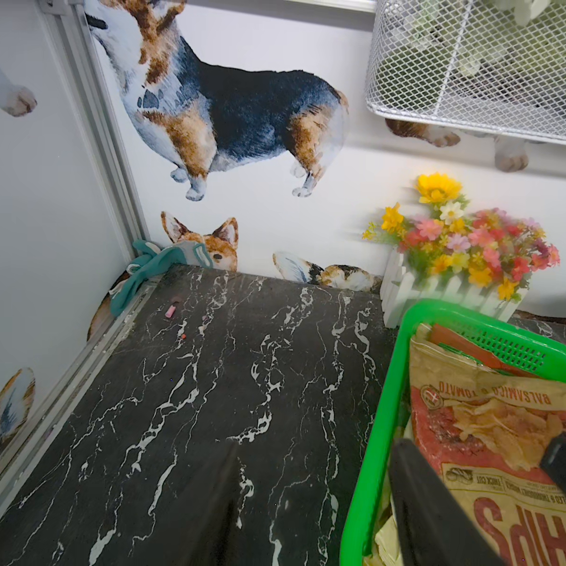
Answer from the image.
Input: What's the approach distance from the fingertips to the rust-coloured bag at <459, 340>?
Options: 19 inches | 12 inches
Output: 12 inches
Input: Right or left: which way to slide the gripper toward the tan-and-red bag at <508, 441>?
Options: left | right
Output: right
Input: can u tell if the rust-coloured bag at <459, 340> is left or right of gripper
Options: right | left
Output: right
Input: How much further along its pointing direction must the tool tip go to reach the level of the tan-and-red bag at <508, 441>?
Options: 7 inches | 4 inches | 3 inches | 2 inches
Output: 7 inches
